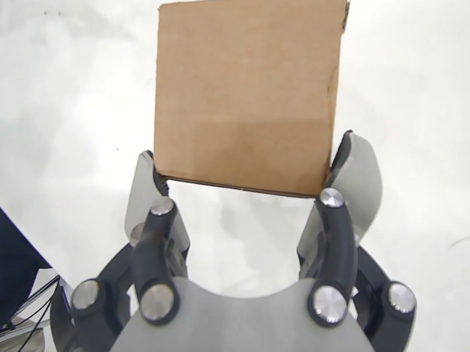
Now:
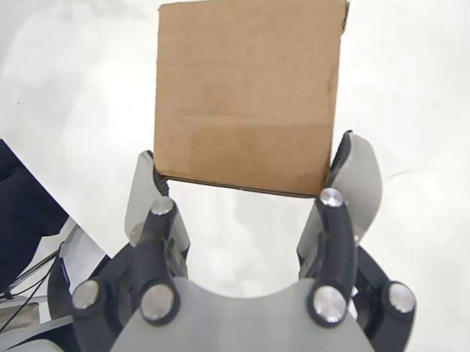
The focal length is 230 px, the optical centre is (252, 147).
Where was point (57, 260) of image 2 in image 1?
[58, 288]
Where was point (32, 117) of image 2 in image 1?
[9, 157]
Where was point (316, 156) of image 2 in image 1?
moved
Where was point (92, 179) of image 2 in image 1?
[80, 231]
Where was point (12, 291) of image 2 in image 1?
[14, 321]
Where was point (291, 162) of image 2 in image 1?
moved
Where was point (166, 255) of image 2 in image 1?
on the gripper
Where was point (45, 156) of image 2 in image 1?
[27, 203]
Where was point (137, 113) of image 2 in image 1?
[128, 155]
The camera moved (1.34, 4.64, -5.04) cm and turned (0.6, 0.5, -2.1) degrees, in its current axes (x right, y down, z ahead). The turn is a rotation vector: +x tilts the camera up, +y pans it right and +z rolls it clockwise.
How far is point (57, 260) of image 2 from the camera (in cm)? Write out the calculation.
Same point in image 1: (58, 288)
Lens distortion: too large to triangulate
Depth ≈ 63.5 cm
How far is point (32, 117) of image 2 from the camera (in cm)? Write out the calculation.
Same point in image 1: (9, 157)
Lens distortion: too large to triangulate
Depth ≈ 31.0 cm
